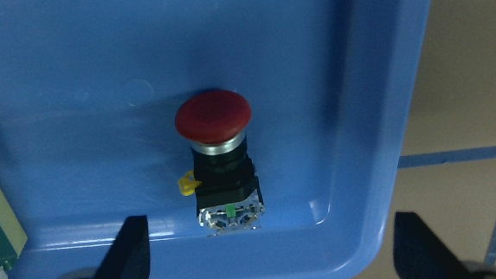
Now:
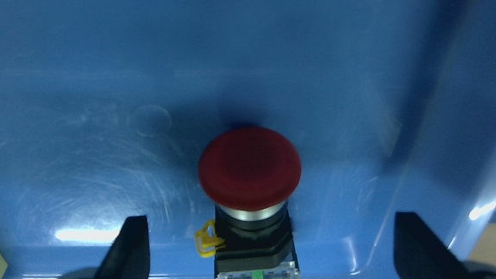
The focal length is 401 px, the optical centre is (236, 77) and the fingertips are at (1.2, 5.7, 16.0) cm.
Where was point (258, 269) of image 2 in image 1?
[230, 203]
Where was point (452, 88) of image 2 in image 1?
[357, 44]
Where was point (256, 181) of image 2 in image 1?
[218, 121]
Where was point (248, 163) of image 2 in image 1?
[211, 111]
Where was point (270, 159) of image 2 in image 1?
[228, 107]
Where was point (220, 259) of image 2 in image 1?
[199, 195]
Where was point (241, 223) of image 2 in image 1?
[210, 158]
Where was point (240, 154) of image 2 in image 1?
[206, 106]
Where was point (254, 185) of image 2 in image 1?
[216, 124]
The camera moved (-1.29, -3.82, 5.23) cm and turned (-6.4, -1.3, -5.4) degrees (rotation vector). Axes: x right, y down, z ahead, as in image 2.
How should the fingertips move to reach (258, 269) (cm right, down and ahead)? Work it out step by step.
In image 1: (230, 203)
Lens distortion: small
Without the rotation = (230, 203) rotated by (6.4, 1.3, 5.4) degrees = (230, 155)
Parallax in y = 155 - 269 = -114 px
Pixels from centre = 155 - 77 = 78 px
Depth = (focal length * move down - pixels from centre * move ahead) / parallax = (401 * (-3.82) - 78 * 5.23) / (-114) = (-1531.82 - 407.94) / (-114) = -1939.76 / (-114) = 17.0 cm
Right of the camera = (x - centre x) * depth / focal length = (258 - 236) * 17.0 / 401 = 0.9 cm
Down from the camera = (y - centre y) * depth / focal length = (269 - 77) * 17.0 / 401 = 8.1 cm
From the fingertips = (right, down, depth) - fingertips = (0.9, 8.1, 17.0) - (1.2, 5.7, 16.0) = (-0.3, 2.4, 1.0) cm
Between the fingers? no
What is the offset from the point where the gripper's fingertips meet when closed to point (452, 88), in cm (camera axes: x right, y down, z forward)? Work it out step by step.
In image 1: (357, 44)
Lens distortion: small
Without the rotation = (357, 44) rotated by (6.4, 1.3, 5.4) degrees = (374, 10)
Parallax in x = 374 - 452 = -78 px
Pixels from centre = 374 - 236 = 138 px
Depth = (focal length * move right - pixels from centre * move ahead) / parallax = (401 * (-1.29) - 138 * 5.23) / (-78) = (-517.29 - 721.74) / (-78) = -1239.03 / (-78) = 15.9 cm
Right of the camera = (x - centre x) * depth / focal length = (452 - 236) * 15.9 / 401 = 8.6 cm
Down from the camera = (y - centre y) * depth / focal length = (88 - 77) * 15.9 / 401 = 0.4 cm
From the fingertips = (right, down, depth) - fingertips = (8.6, 0.4, 15.9) - (1.2, 5.7, 16.0) = (7.4, -5.3, -0.1) cm
Between the fingers? no
